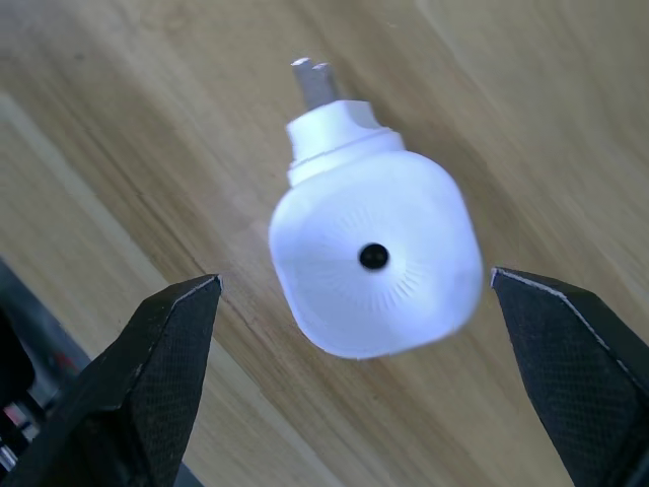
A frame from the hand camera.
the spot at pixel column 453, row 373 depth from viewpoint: 0.157m.
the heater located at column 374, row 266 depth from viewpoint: 0.103m.
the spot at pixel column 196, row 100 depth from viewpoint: 0.144m.
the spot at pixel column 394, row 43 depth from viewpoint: 0.138m.
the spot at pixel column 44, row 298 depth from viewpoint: 0.166m.
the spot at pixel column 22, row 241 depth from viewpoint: 0.162m.
